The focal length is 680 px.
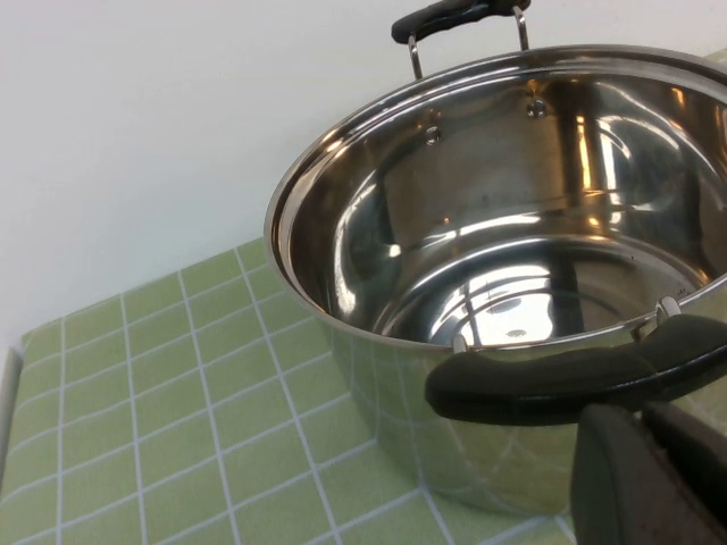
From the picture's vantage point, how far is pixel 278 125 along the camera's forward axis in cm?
52.5

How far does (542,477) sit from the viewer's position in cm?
28.8

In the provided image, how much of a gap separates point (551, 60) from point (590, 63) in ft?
0.069

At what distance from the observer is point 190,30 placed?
0.467 m

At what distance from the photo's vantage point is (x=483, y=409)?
0.636 ft

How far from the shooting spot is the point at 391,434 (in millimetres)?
330

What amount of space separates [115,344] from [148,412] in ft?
0.300

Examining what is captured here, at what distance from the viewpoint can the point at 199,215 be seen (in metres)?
0.554

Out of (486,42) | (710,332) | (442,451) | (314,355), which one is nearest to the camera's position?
(710,332)

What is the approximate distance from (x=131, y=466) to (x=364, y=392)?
0.187 meters

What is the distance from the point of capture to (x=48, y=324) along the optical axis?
57.3 cm

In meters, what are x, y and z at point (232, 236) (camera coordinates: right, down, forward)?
(-0.106, -0.038, 0.575)

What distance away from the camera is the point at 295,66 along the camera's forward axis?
50.1cm

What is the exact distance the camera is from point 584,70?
0.374 m

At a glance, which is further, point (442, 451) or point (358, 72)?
point (358, 72)

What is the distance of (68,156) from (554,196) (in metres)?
0.339

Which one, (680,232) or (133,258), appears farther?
(133,258)

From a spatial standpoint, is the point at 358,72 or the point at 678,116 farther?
the point at 358,72

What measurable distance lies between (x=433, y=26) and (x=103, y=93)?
0.232 meters

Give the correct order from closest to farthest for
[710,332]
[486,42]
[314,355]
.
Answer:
[710,332] → [314,355] → [486,42]

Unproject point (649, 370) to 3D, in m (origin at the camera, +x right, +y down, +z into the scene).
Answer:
(0.076, 0.024, 0.182)

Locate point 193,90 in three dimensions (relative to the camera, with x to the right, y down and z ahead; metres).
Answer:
(-0.118, -0.137, 0.492)

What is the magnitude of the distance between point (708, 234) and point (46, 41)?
1.351 ft
